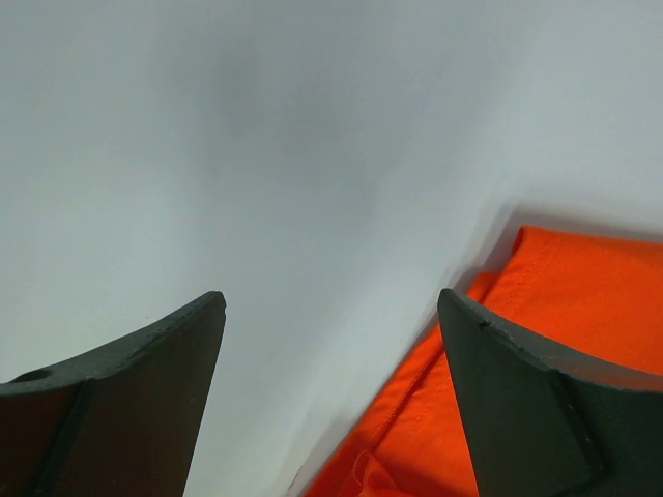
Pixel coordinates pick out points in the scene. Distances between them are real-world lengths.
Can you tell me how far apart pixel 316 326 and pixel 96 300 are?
0.12 meters

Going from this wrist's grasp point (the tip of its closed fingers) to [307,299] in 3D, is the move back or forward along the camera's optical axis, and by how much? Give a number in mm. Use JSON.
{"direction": "forward", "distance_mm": 65}

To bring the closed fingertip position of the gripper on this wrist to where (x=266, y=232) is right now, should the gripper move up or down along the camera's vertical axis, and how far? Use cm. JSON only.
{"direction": "up", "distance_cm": 2.7}

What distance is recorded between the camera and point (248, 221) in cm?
20.0

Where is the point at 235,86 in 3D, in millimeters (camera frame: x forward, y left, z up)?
(182, 45, 75)

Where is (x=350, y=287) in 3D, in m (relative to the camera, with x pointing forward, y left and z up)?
(0.213, -0.008, -0.019)

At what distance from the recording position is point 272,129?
0.19m

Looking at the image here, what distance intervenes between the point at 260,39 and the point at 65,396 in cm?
16.3

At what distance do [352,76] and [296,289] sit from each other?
0.11 m

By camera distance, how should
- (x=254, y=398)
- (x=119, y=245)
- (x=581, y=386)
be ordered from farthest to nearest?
(x=254, y=398) → (x=119, y=245) → (x=581, y=386)

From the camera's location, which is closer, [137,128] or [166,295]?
[137,128]

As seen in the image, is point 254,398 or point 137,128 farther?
point 254,398

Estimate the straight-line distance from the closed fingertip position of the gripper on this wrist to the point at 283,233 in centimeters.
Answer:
6.5

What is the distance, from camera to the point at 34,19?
0.17 metres

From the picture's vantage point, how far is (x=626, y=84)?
0.633 feet

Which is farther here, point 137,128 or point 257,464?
point 257,464

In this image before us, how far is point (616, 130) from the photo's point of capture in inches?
7.76

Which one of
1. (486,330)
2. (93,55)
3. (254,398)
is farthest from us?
(254,398)

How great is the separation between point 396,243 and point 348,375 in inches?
3.16

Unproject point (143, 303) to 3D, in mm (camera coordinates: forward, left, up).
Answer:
(210, 100, -27)

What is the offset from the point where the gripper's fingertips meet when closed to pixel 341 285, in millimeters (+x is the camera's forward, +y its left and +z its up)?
(63, -5, 0)

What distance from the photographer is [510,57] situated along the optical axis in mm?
187

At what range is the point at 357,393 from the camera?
0.23m

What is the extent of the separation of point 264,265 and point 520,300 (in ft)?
0.44

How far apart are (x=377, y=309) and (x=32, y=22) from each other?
20.4 centimetres

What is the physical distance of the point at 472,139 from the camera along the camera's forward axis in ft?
0.64

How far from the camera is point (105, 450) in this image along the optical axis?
73 mm
